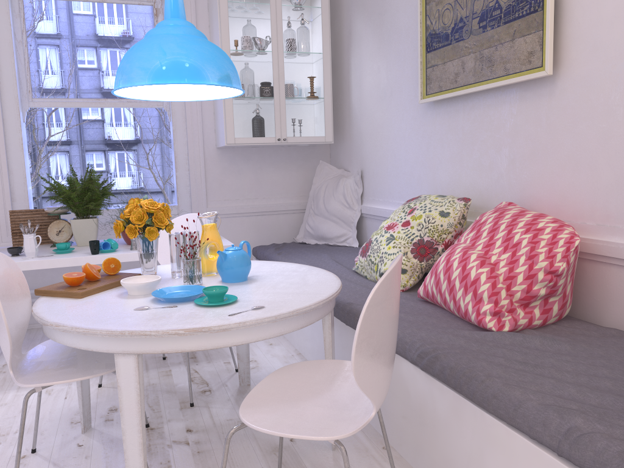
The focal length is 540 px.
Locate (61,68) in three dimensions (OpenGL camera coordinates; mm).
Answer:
(-1802, 1192, -3894)

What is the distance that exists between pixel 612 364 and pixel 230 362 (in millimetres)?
2003

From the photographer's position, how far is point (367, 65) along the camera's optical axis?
3717 mm

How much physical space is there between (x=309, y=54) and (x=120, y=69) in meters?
1.99

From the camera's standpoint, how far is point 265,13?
379 cm

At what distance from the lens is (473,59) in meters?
2.51

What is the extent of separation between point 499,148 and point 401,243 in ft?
2.05

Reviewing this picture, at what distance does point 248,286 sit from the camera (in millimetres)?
2064

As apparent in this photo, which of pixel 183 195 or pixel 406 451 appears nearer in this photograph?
pixel 406 451

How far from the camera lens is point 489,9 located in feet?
7.81

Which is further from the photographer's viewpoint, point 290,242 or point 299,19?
point 290,242

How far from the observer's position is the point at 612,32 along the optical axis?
1.88 m

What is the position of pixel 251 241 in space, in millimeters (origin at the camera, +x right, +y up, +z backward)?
(-483, -61, -4348)

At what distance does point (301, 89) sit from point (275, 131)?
0.36 meters

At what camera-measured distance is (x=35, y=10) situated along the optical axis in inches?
150

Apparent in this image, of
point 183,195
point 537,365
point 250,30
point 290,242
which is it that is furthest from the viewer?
point 290,242

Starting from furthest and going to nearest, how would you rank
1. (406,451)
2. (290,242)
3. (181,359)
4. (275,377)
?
(290,242), (181,359), (406,451), (275,377)

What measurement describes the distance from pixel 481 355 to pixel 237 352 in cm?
137

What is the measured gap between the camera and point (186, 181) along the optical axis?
4.16 m

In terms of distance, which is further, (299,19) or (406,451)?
(299,19)

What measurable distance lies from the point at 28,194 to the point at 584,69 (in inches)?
140

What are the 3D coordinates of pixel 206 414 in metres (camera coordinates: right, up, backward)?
(-0.47, -0.80, -2.40)

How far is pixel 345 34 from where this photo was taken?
13.2ft
